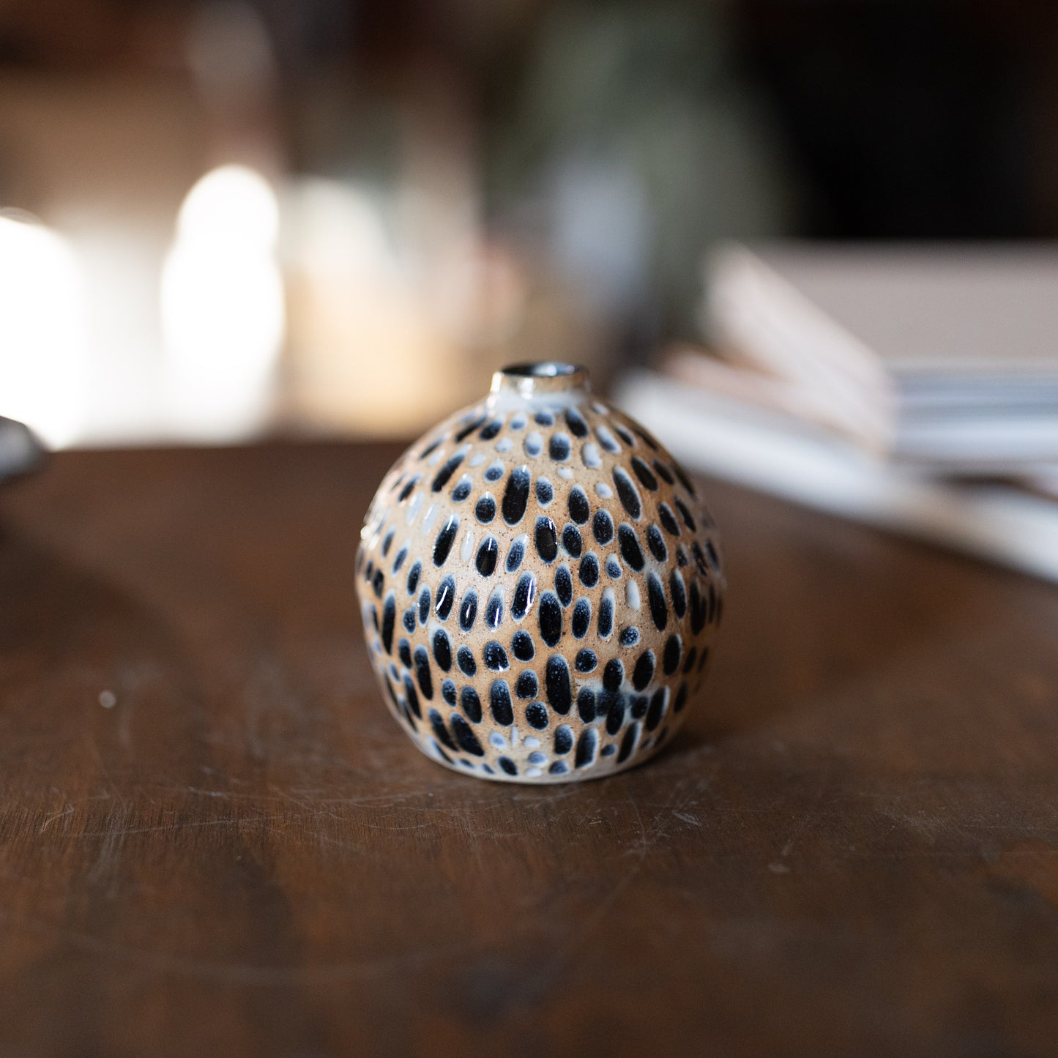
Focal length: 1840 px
Across, is the round ceramic vase seen at [537, 585] bigger than 100 millimeters? -> no
Next: overall length of the vase neck seen at [541, 383]. Measure in mm. Number only. -> 22
Distance between the vase neck seen at [541, 383] and the round ceramic vase seen at [537, 585] please
Measure in mm. Number only. -> 49
